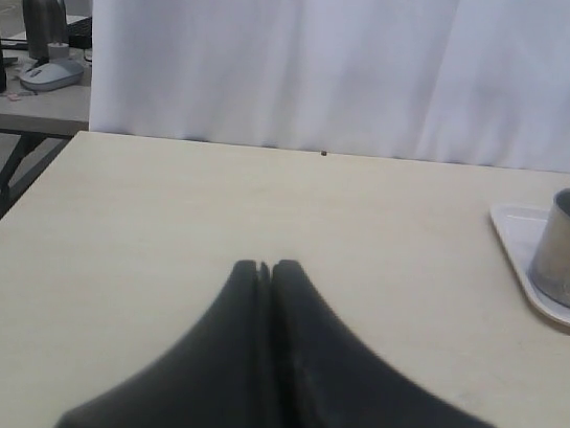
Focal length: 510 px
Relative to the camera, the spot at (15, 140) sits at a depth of 37.7 in.
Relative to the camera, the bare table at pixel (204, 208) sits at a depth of 21.1 in.
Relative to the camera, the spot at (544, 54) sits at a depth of 24.3 in.
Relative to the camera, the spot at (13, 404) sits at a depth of 12.7 in.
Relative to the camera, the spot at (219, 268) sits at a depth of 17.9 in.
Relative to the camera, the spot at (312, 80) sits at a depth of 24.6 in.
